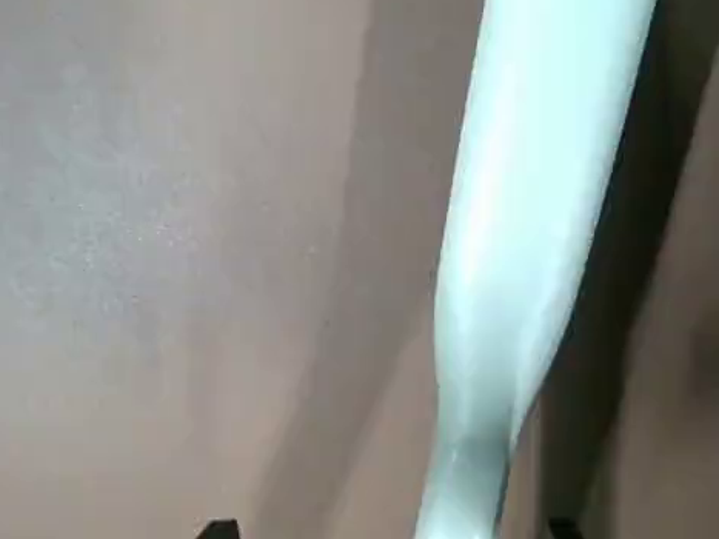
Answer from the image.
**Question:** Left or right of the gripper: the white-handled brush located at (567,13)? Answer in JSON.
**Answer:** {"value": "right"}

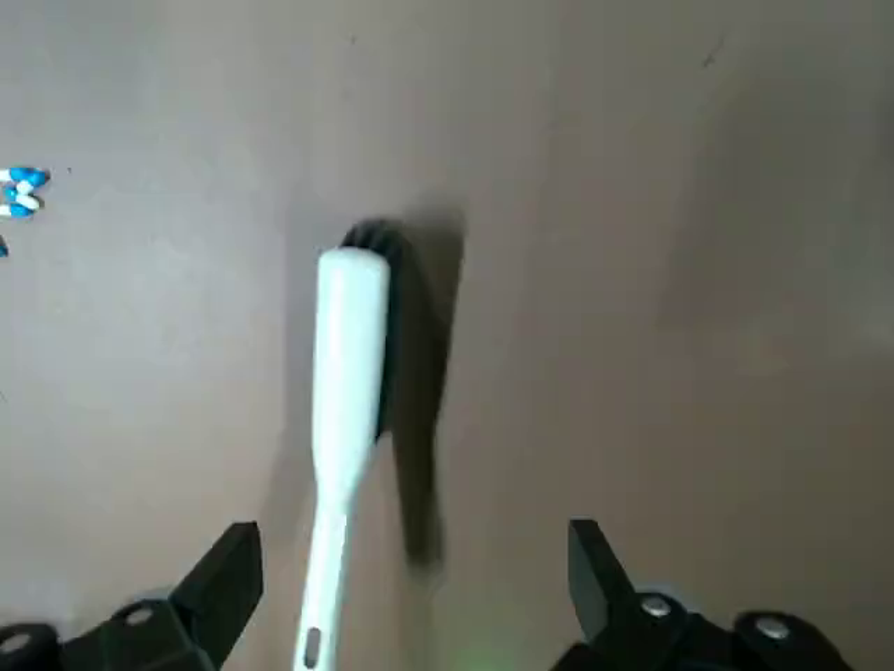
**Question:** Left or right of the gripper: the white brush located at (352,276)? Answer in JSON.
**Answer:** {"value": "left"}

